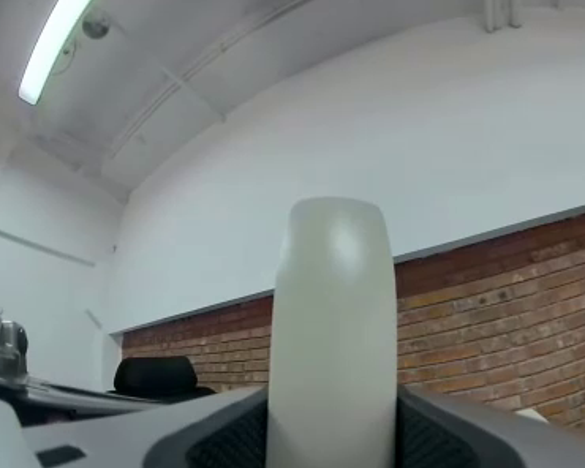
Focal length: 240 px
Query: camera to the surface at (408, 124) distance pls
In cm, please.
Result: 108.3 centimeters
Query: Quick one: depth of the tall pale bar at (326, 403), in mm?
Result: 77 millimeters
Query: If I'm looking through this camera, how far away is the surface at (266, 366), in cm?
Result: 113.9 centimeters
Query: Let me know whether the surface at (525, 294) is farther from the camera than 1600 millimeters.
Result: No
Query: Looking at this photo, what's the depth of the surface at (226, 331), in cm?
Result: 137.8 centimeters
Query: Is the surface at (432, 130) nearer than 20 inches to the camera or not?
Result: No
